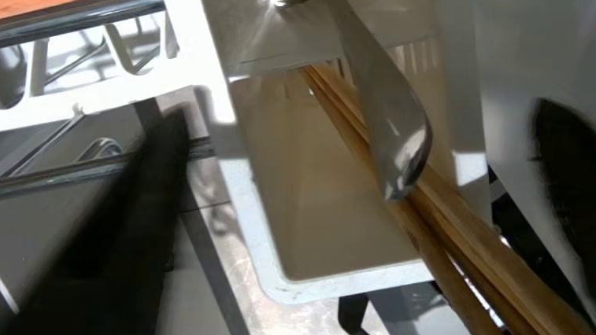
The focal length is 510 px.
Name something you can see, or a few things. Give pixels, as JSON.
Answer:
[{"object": "long-handled spoon", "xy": [389, 101]}, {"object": "white utensil caddy", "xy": [325, 227]}]

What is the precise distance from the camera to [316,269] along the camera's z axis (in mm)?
185

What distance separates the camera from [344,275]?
0.18 metres

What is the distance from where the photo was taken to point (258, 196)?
169 millimetres

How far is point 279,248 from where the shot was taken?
180mm
